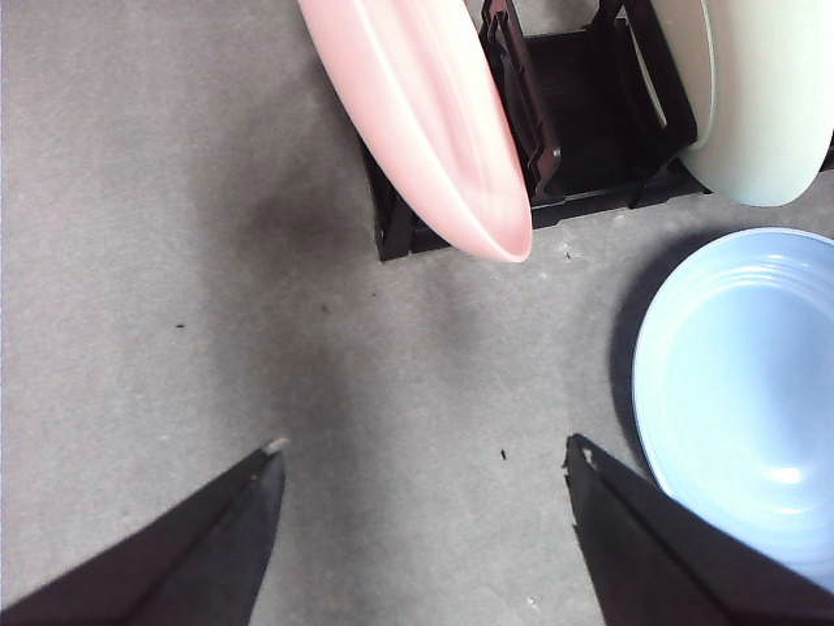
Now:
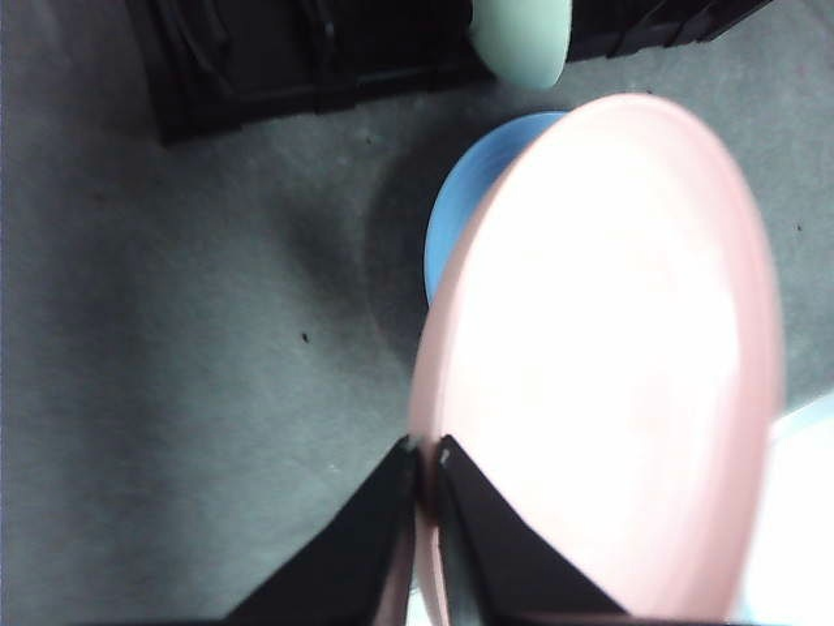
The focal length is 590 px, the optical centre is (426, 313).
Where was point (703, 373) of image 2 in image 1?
out of view
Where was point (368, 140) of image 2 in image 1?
[568, 255]
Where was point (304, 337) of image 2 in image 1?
[502, 453]
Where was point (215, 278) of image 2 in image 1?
[420, 388]
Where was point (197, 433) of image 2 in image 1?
[395, 549]
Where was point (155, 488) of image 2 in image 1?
[353, 605]
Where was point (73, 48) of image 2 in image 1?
[311, 175]
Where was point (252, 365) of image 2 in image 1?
[450, 480]
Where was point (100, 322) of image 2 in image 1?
[316, 427]
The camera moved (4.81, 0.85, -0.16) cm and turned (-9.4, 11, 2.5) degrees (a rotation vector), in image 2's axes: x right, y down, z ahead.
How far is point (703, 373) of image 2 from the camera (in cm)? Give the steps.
In image 1: out of view, so can't triangulate
Depth by eye ≈ 23.4 cm
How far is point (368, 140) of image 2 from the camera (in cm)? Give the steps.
In image 1: (568, 255)
Lens distortion: small
With the camera's turn undone = (568, 255) rotated by (9.4, -11, -2.5) degrees = (450, 154)
Parallax in x = 450 − 368 = 82 px
Pixels from centre = 450 − 426 = 24 px
Depth = (focal length × move right − pixels from centre × move ahead) / parallax = (590 × 4.81 − 24 × (-0.16)) / 82 = (2837.9 − (-3.84)) / 82 = 2841.74 / 82 = 34.7 cm
